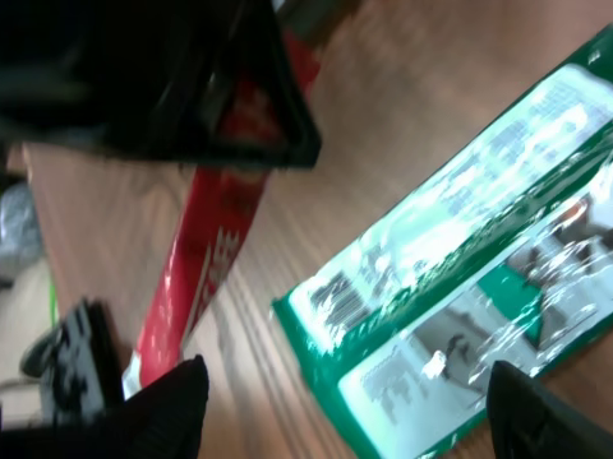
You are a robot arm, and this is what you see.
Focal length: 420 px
Operator: What's the approach distance from the fingertips to the green packet seen at (x=516, y=242)?
[A] 0.241 m
[B] 0.080 m
[C] 0.138 m
[D] 0.419 m
Robot: C
Operator: What's the approach distance from the fingertips to the red packet seen at (x=204, y=267)?
[A] 0.009 m
[B] 0.036 m
[C] 0.018 m
[D] 0.074 m
Robot: B
Operator: Which way should I jog the tool to line it up with the green packet seen at (x=516, y=242), left or right?
[A] left
[B] right
Robot: B
Operator: Where's the red packet seen at (x=204, y=267) relative to the claw, left or right?
[A] left
[B] right
Robot: A
